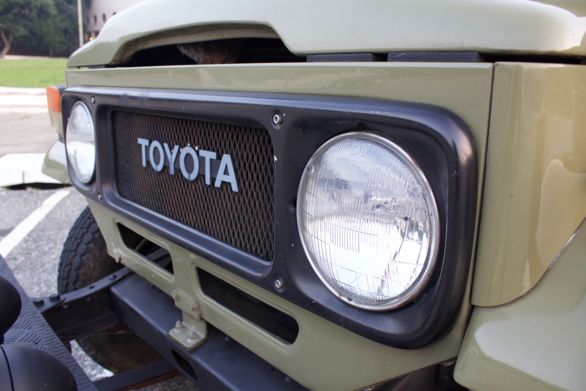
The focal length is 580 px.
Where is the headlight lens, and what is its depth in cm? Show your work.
Location: (367, 221)
Endpoints: (344, 135), (392, 308)
Size in pixels = √((392 - 344)² + (308 - 135)²) = 180 px
Real size ≈ 19.6 cm
Distance from the camera = focal length · real size / size in pixels = 580 · 19.6 / 180 = 63.2 cm
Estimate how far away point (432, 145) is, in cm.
58.6
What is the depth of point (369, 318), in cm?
65.8
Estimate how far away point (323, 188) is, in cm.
66.5
